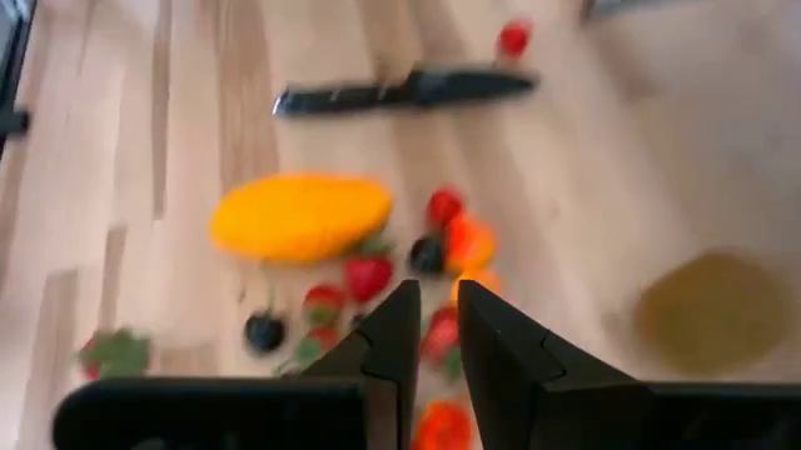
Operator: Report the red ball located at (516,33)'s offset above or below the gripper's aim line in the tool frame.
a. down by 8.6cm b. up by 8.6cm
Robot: b
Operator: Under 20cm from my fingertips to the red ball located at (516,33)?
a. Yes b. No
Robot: b
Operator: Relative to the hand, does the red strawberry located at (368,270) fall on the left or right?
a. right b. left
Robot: b
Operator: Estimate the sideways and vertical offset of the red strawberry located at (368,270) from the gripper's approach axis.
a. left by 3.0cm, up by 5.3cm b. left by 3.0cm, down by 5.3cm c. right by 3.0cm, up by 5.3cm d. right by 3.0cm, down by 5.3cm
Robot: b
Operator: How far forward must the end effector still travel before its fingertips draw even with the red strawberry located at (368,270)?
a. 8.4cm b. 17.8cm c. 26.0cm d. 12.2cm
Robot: d
